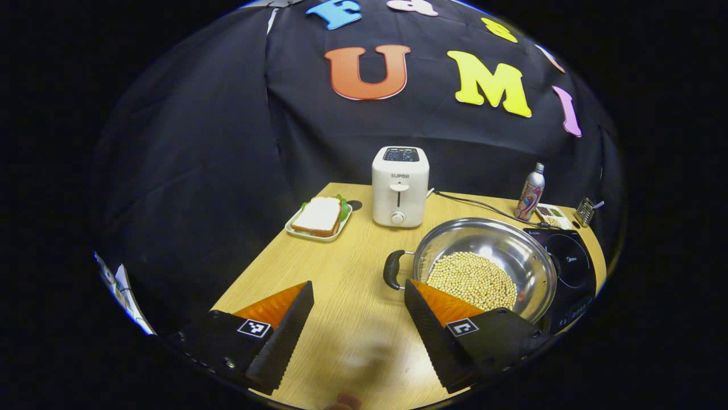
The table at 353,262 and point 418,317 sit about 0.22 m from each other.
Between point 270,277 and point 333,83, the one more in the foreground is point 270,277.
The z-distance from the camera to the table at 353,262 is 0.31 m.
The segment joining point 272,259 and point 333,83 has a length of 0.64 m.
